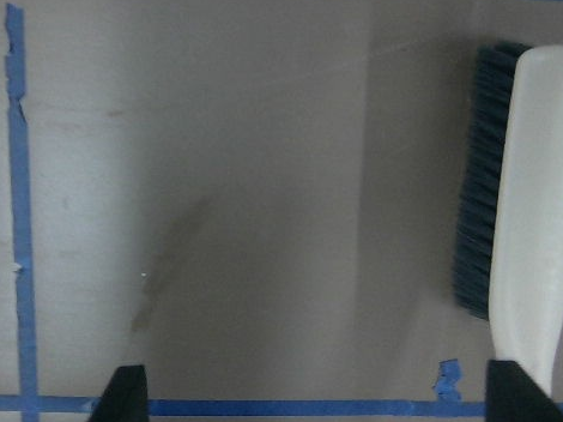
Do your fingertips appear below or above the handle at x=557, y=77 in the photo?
below

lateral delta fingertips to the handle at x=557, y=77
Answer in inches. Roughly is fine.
5in to the right

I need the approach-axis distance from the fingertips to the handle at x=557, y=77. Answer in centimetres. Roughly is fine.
10cm

